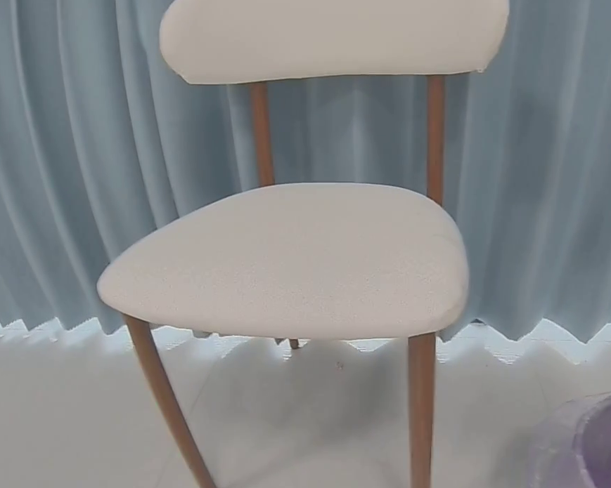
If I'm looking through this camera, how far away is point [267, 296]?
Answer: About 34.6 cm.
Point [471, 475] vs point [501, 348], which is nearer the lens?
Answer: Point [471, 475].
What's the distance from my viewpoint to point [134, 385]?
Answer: About 103.7 cm.
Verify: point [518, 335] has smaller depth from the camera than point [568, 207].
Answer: No.
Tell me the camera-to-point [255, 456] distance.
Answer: About 71.6 cm.
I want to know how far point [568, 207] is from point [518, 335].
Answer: About 38.7 cm.
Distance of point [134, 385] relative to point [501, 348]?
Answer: About 106.7 cm.
